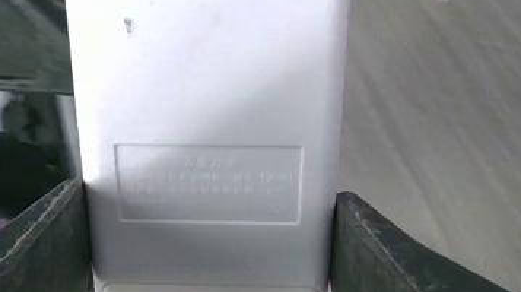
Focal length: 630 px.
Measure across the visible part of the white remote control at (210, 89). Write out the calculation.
Real size: about 5.2 cm
Edges: (75, 89), (342, 89)
Size in the image = 342 - 75 = 267 px
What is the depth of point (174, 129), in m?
0.123
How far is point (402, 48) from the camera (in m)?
0.358
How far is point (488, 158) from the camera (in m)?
0.314
